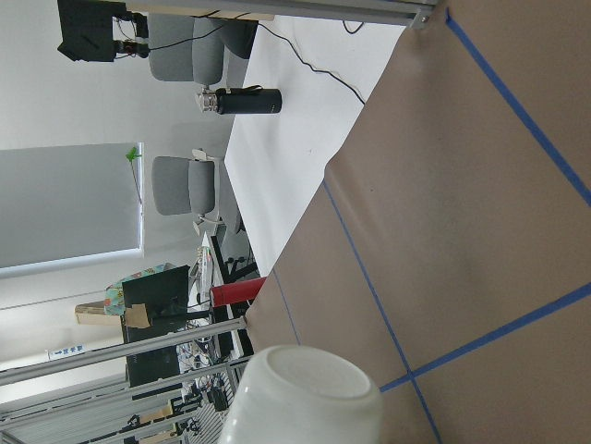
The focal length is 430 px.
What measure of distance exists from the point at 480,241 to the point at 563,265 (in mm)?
105

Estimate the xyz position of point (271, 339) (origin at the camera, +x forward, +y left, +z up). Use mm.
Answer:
(1272, 74, -355)

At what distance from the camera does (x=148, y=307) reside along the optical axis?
7.085 feet

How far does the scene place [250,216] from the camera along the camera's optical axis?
160.9cm

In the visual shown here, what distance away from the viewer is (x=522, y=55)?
1.467 feet

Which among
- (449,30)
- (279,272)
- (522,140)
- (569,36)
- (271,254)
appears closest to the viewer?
(569,36)

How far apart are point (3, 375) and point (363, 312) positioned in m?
1.036

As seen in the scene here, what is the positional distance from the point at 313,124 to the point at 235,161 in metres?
0.674

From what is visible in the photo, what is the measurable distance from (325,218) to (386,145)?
251 mm

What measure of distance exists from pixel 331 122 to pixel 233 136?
0.744 m

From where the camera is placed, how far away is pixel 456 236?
0.564 meters

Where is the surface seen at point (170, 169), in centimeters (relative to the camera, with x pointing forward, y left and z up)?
(295.4, 87.3, 35.2)

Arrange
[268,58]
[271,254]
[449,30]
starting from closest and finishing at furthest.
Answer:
1. [449,30]
2. [268,58]
3. [271,254]

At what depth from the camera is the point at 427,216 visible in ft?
2.000

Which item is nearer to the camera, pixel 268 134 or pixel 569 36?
pixel 569 36

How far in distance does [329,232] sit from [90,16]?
78.7 cm

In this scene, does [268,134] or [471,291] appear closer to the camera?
[471,291]

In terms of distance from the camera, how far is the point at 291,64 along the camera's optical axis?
1149mm

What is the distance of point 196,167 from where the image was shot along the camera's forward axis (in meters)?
2.965

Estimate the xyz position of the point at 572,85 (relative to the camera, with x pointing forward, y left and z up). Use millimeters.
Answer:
(405, -263, 129)

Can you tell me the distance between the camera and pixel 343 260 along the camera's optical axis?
2.735ft

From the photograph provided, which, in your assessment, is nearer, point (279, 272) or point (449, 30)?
point (449, 30)

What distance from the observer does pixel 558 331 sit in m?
0.452
